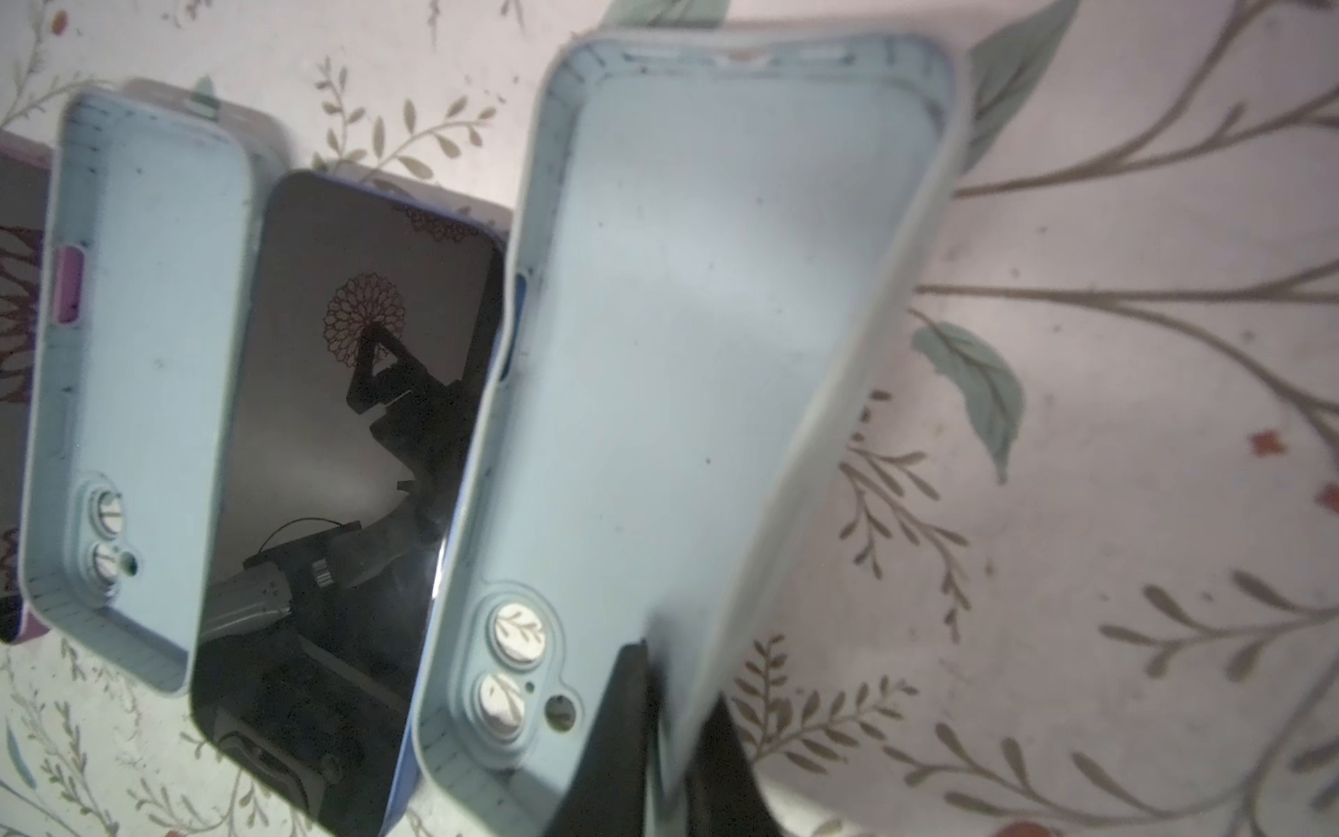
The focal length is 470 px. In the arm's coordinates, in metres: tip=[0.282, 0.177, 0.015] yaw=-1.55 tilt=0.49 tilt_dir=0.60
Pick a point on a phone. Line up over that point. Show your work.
Phone: pixel (374, 321)
Spot straight below the gripper: (671, 668)
Gap right in the image ~ -0.072 m
Gap up in the image ~ 0.069 m
Image right, in the arm's axes = (cos(yaw), sin(yaw)) = (cos(-1.55), sin(-1.55)) = (0.021, -1.000)
Image up, in the arm's axes = (-sin(yaw), cos(yaw)) = (1.000, 0.021)
Move = gap right * image right + gap up * image up = -0.072 * (0.021, -1.000) + 0.069 * (1.000, 0.021) = (0.067, 0.073) m
Target = tip + move = (0.282, 0.177) + (0.067, 0.073) = (0.349, 0.250) m
Distance to move = sqrt(0.067**2 + 0.073**2) = 0.099 m
Already lined up (within 0.02 m)? 0.099 >= 0.02, so no
